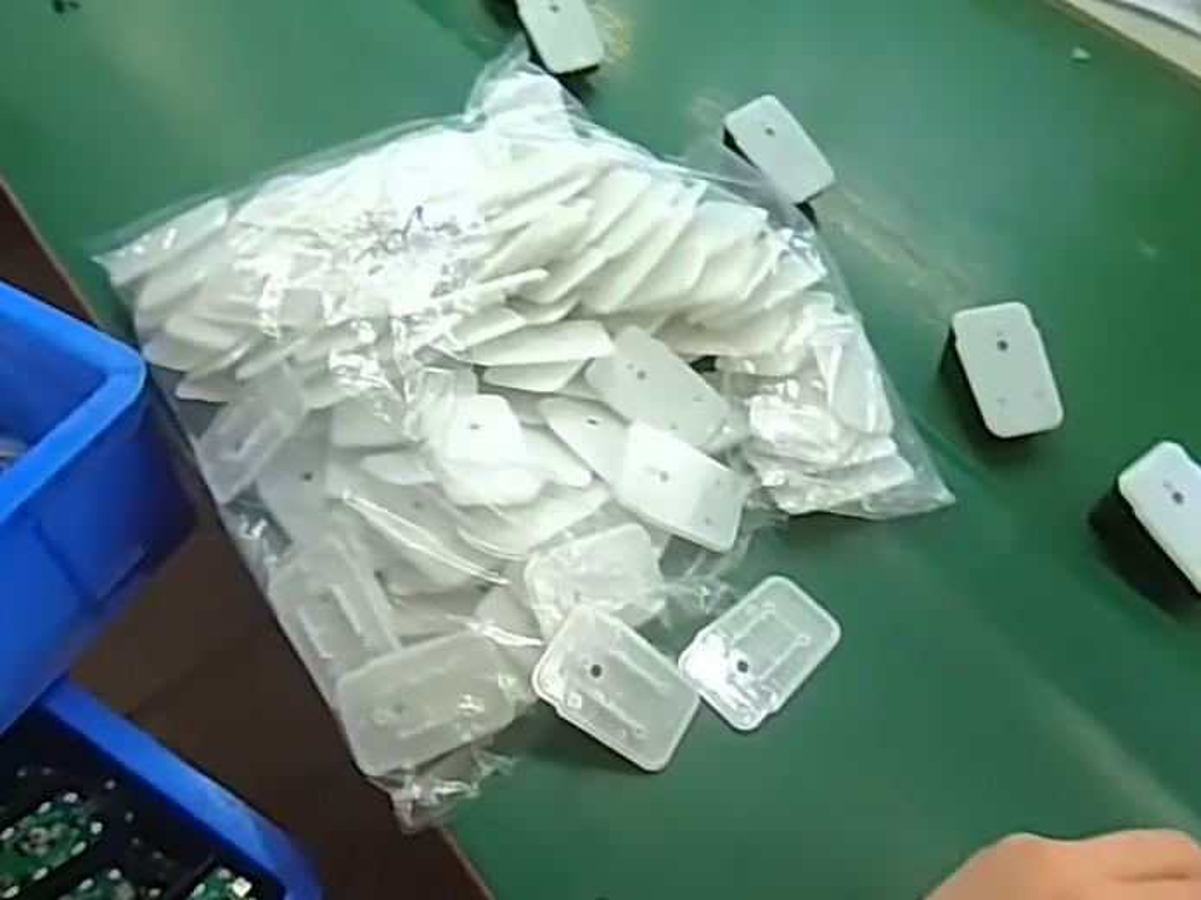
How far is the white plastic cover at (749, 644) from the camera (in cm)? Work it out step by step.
Edges: (810, 597), (706, 702)
Physical size ≈ 6.7 cm
Size in pixels = √((810 − 706)² + (702 − 597)²) = 148 px
Focal length ≈ 1000 px
Depth = focal length × physical size / size in pixels = 1000 × 6.7 / 148 = 45.3 cm
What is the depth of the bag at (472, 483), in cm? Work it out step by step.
Edges: (348, 144), (666, 763)
Physical size ≈ 34.4 cm
Size in pixels = √((666 − 348)² + (763 − 144)²) = 696 px
Depth = focal length × physical size / size in pixels = 1000 × 34.4 / 696 = 49.4 cm
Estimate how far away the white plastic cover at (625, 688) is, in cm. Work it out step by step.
Edges: (549, 642), (686, 729)
Physical size ≈ 7.0 cm
Size in pixels = √((686 − 549)² + (729 − 642)²) = 162 px
Depth = focal length × physical size / size in pixels = 1000 × 7.0 / 162 = 43.2 cm
